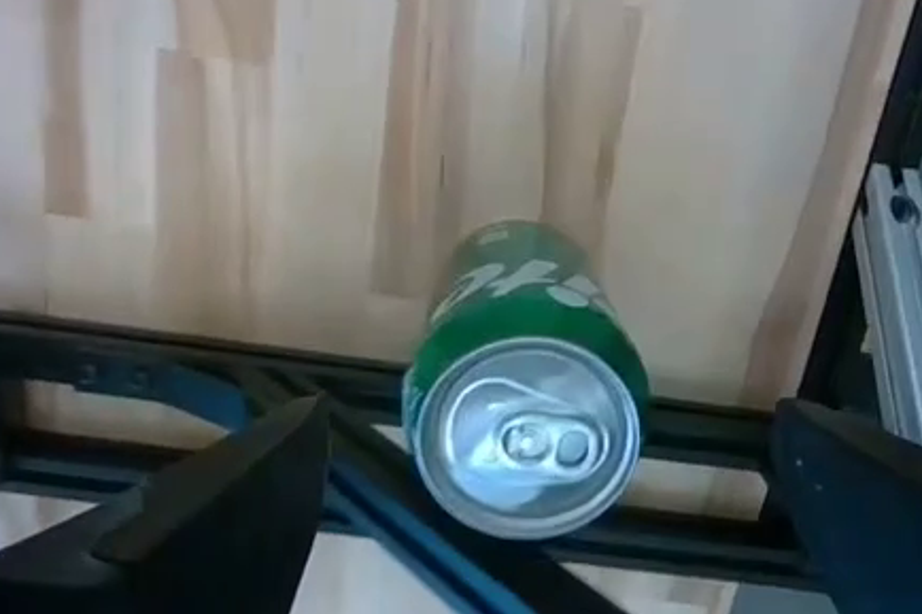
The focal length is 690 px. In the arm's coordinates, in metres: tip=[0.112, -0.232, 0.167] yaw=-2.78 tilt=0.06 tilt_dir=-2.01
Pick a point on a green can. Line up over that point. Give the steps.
Green can: pixel (527, 411)
Spot straight below the gripper: (524, 311)
Gap right in the picture ≈ 0.000 m
Gap up in the picture ≈ -0.022 m
Picture right, in the arm's axes = (cos(yaw), sin(yaw)) = (cos(-2.78), sin(-2.78)) = (-0.935, -0.354)
Picture up, in the arm's axes = (-sin(yaw), cos(yaw)) = (0.354, -0.935)
Move = gap right × picture right + gap up × picture up = 0.000 × (-0.935, -0.354) + (-0.022) × (0.354, -0.935) = (-0.008, 0.021) m
New position = tip + move = (0.112, -0.232) + (-0.008, 0.021) = (0.104, -0.211) m
Length of the move = √((-0.008)² + 0.021²) = 0.022 m
Lined up before the move (within 0.02 m)? 0.022 ≥ 0.02, so no
